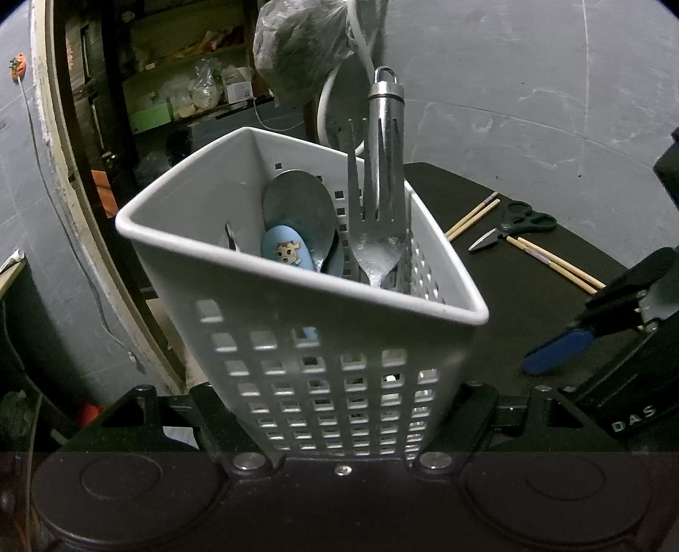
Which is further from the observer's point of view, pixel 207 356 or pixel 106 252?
pixel 106 252

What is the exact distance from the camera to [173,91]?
1427 millimetres

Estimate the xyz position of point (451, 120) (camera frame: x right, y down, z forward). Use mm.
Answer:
(208, -340, 534)

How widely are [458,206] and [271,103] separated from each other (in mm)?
864

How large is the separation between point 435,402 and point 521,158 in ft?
1.646

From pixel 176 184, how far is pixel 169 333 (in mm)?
1508

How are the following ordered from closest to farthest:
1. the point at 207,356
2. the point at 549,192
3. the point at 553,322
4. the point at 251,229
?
the point at 207,356, the point at 251,229, the point at 553,322, the point at 549,192

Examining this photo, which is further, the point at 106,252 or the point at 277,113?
the point at 277,113

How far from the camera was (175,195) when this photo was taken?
0.079m

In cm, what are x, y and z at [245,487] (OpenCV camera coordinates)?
(-1.9, 3.7, 5.1)

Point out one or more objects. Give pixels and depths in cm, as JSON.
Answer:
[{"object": "dark table", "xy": [530, 276], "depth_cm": 30.6}]

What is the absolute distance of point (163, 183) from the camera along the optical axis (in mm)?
72

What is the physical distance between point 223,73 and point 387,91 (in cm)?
199.2

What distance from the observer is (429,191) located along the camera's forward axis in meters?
0.508

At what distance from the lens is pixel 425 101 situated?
0.576 meters

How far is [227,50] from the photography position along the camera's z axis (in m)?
1.390

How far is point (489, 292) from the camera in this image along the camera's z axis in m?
0.293

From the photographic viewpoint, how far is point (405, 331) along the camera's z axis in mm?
60
